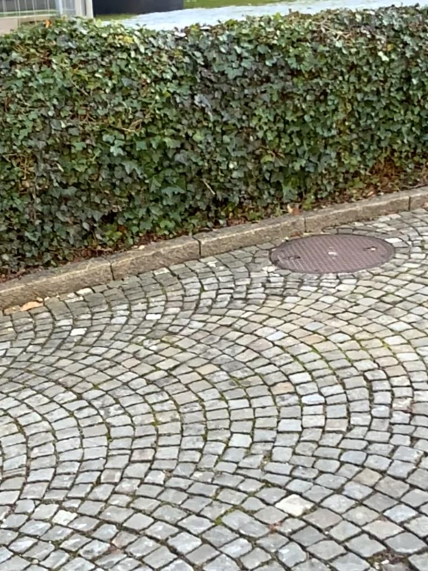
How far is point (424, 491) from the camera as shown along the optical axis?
120 inches

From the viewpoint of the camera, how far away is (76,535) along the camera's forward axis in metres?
3.00

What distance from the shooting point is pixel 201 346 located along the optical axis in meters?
4.38

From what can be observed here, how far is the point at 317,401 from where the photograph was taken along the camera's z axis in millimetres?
3734

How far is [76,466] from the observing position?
135 inches

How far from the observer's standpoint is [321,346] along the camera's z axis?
425cm

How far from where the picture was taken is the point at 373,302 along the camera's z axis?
4691 mm

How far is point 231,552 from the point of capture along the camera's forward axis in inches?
112

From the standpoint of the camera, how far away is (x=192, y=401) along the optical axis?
3.83 meters
